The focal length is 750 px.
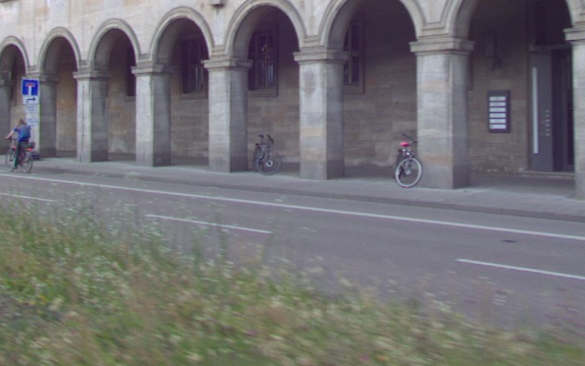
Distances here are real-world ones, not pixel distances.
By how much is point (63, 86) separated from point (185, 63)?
8.63 m

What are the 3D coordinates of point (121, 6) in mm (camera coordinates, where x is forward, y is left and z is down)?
(24602, 5687, -5678)

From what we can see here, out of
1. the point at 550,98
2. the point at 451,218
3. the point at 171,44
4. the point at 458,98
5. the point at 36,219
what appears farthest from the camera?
the point at 171,44

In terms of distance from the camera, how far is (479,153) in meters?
19.7

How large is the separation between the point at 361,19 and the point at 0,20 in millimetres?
16594

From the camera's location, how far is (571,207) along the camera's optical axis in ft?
44.2

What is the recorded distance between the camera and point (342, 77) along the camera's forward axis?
19.2m

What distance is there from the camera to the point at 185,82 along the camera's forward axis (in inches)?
1109

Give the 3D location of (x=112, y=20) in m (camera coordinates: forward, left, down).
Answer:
(25.06, 6.10, -5.31)

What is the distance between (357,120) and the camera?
22.5 metres

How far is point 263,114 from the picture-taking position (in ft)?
83.0

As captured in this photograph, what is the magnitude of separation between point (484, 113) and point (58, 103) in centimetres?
2143

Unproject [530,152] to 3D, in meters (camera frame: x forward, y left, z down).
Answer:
(18.74, -5.94, -0.76)

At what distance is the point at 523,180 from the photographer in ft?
58.7

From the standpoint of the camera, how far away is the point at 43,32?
28.2 m

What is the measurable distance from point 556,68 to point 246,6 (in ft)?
27.3

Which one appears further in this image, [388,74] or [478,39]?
[388,74]

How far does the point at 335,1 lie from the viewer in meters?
18.3

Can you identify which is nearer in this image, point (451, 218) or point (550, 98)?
point (451, 218)

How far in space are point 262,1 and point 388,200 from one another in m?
7.40

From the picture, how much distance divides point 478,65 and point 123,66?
53.7 feet

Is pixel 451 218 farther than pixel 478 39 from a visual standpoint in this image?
No

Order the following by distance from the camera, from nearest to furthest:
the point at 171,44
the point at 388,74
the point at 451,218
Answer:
the point at 451,218
the point at 388,74
the point at 171,44
